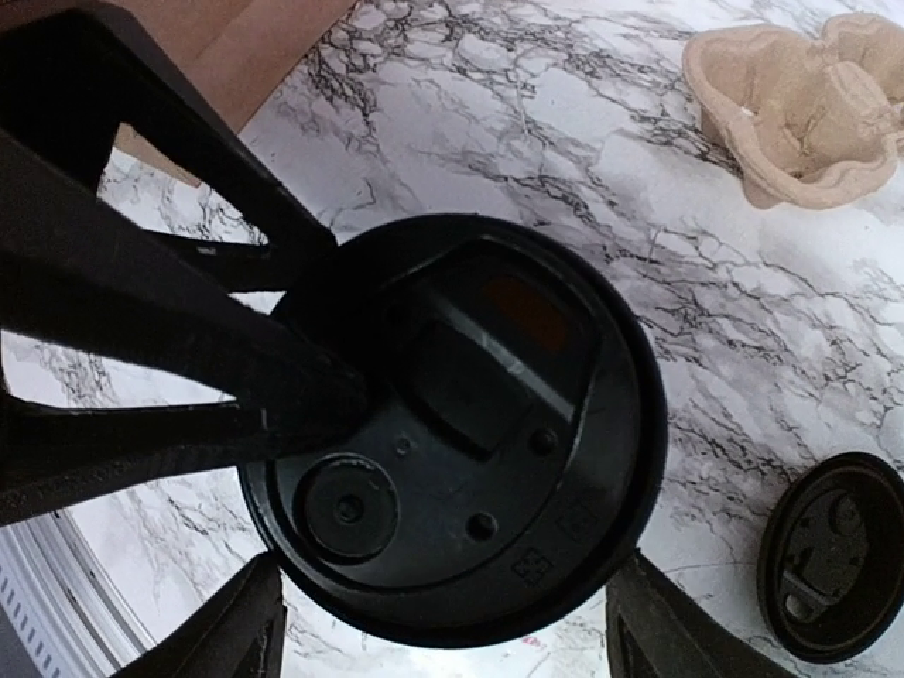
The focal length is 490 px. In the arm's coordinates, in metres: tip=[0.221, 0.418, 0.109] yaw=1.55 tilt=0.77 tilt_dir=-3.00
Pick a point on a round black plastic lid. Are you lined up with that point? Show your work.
Round black plastic lid: pixel (829, 579)
Going straight down, the gripper lands at: (445, 581)
Offset right in the image ≈ 0.155 m
Offset up in the image ≈ -0.040 m
Image right, in the arm's axes = (cos(yaw), sin(yaw)) = (cos(1.55), sin(1.55)) = (0.021, 1.000)
Image up, in the arm's axes = (-sin(yaw), cos(yaw)) = (-1.000, 0.021)
Move = offset right * image right + offset up * image up = 0.155 * (0.021, 1.000) + (-0.040) * (-1.000, 0.021) = (0.043, 0.154) m
Target = tip + move = (0.221, 0.418) + (0.043, 0.154) = (0.264, 0.572) m
Length of the move = sqrt(0.043^2 + 0.154^2) = 0.160 m
Lined up (within 0.02 m)? 0.160 >= 0.02, so no
